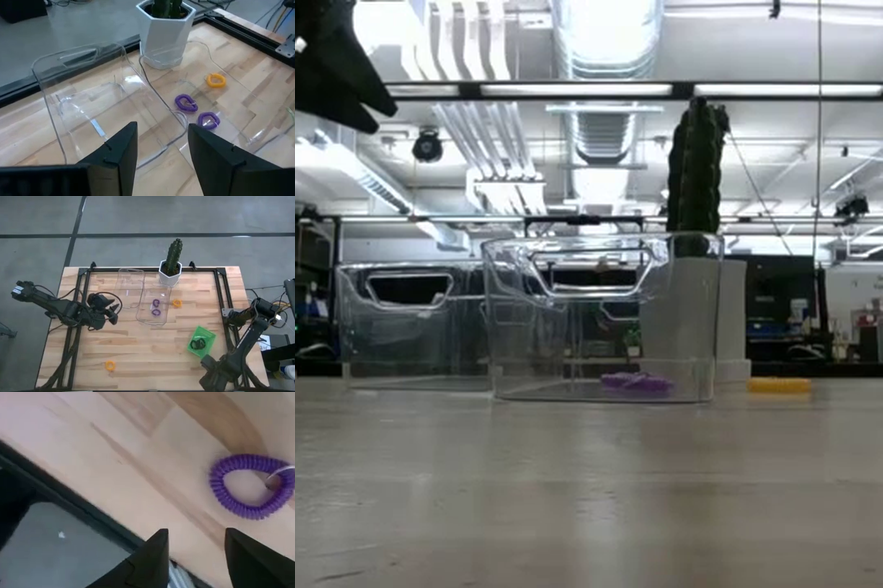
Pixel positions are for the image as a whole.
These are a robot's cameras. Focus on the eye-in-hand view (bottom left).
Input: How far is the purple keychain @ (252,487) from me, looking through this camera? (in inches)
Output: 6.1
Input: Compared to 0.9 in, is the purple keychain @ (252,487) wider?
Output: yes
